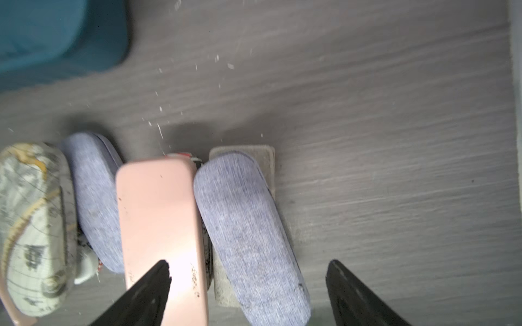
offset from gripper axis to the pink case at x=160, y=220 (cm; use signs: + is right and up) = [-8.2, -2.7]
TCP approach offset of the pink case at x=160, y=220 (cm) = 6.2
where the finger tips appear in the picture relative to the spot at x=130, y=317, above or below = above
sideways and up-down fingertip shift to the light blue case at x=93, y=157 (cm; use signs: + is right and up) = [-17.6, 0.4]
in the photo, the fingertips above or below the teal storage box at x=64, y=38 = below
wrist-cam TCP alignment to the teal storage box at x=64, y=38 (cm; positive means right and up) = [-15.1, 10.7]
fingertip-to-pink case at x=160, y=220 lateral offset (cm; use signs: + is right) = -8.2
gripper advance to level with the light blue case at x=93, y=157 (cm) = 12.0
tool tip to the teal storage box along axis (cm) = 10.8
